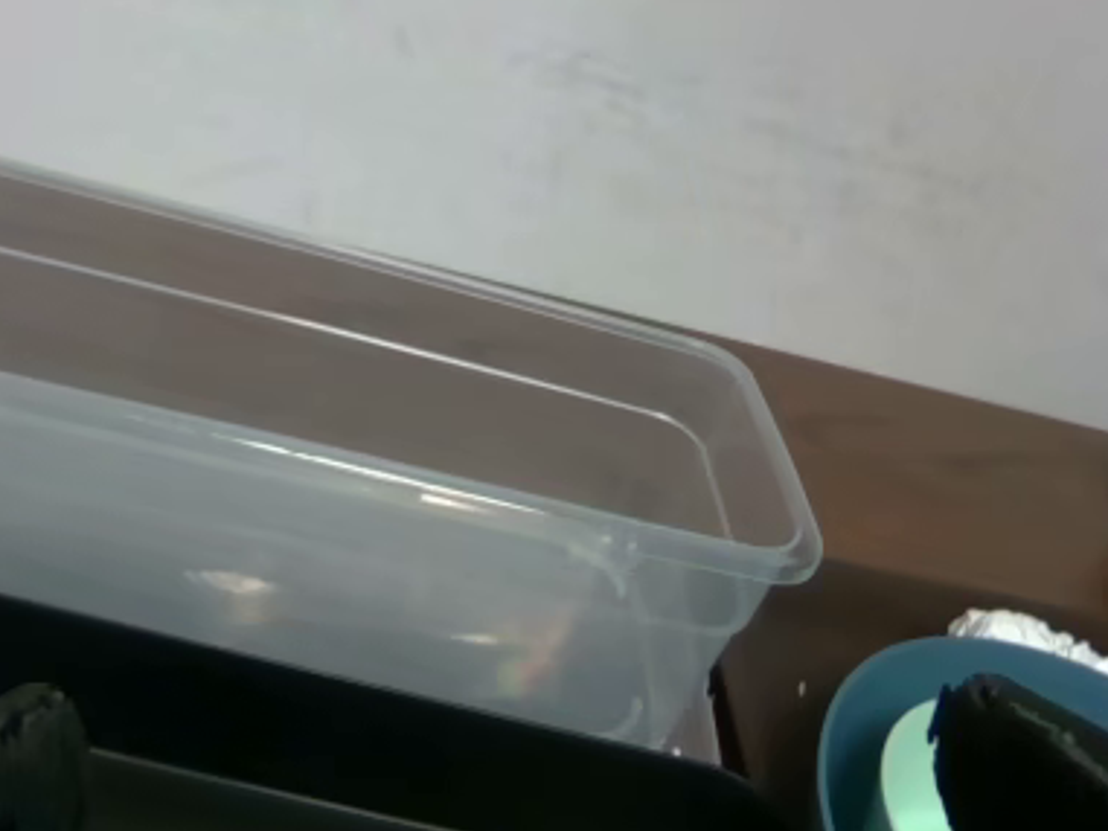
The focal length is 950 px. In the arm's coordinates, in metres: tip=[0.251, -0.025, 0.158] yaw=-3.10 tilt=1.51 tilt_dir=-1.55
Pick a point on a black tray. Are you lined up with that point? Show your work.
Black tray: at (237, 742)
Going straight down, the gripper lands: below the image
Offset right in the image ≈ -0.030 m
Offset up in the image ≈ 0.113 m
Image right, in the arm's axes = (cos(yaw), sin(yaw)) = (cos(-3.10), sin(-3.10)) = (-0.999, -0.042)
Image up, in the arm's axes = (-sin(yaw), cos(yaw)) = (0.042, -0.999)
Move = offset right * image right + offset up * image up = -0.030 * (-0.999, -0.042) + 0.113 * (0.042, -0.999) = (0.035, -0.112) m
New position = tip + move = (0.251, -0.025) + (0.035, -0.112) = (0.286, -0.137) m
Distance to move = sqrt(0.035^2 + (-0.112)^2) = 0.117 m
Lined up (within 0.02 m)? 0.117 >= 0.02, so no
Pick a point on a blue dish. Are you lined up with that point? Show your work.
Blue dish: at (870, 739)
Going straight down, the gripper lands: below the image
Offset right in the image ≈ 0.153 m
Offset up in the image ≈ 0.131 m
Image right, in the arm's axes = (cos(yaw), sin(yaw)) = (cos(-3.10), sin(-3.10)) = (-0.999, -0.042)
Image up, in the arm's axes = (-sin(yaw), cos(yaw)) = (0.042, -0.999)
Move = offset right * image right + offset up * image up = 0.153 * (-0.999, -0.042) + 0.131 * (0.042, -0.999) = (-0.147, -0.137) m
New position = tip + move = (0.251, -0.025) + (-0.147, -0.137) = (0.104, -0.162) m
Distance to move = sqrt((-0.147)^2 + (-0.137)^2) = 0.201 m
Lined up (within 0.02 m)? 0.201 >= 0.02, so no
